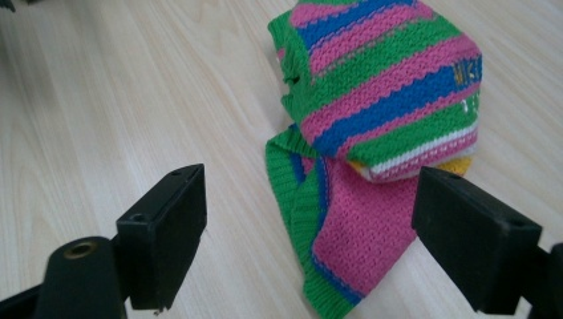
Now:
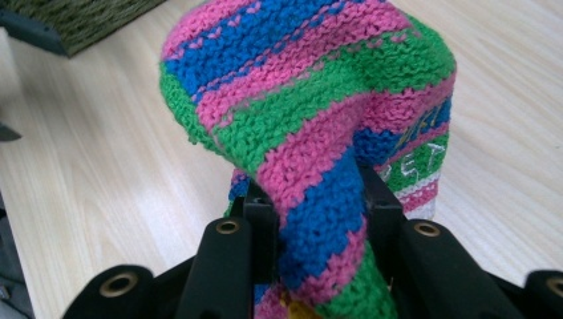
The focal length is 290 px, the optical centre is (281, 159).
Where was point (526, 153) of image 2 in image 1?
[531, 167]
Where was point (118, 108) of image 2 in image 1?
[79, 67]
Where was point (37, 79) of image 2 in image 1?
out of view
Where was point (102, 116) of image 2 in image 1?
[59, 73]
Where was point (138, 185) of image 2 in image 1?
[88, 156]
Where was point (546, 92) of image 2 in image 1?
[558, 102]
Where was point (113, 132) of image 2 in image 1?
[68, 93]
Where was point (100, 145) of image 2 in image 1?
[50, 106]
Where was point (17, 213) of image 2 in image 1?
out of view
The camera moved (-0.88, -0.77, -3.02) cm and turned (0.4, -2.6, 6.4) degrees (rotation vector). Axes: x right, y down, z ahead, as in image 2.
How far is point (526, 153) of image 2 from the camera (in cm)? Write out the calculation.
Same point in image 1: (531, 167)
Lens distortion: small
Without the rotation = (531, 167) rotated by (-0.4, 2.6, -6.4) degrees = (554, 140)
Disparity in x = 554 − 526 = 28 px
Pixels from centre = 554 − 281 = 273 px
Depth = (focal length × move right − pixels from centre × move ahead) / disparity = (290 × (-0.88) − 273 × (-3.02)) / 28 = (-255.2 − (-824.46)) / 28 = 569.26 / 28 = 20.3 cm
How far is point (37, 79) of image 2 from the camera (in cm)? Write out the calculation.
Same point in image 1: out of view, so can't triangulate
Depth ≈ 31.4 cm
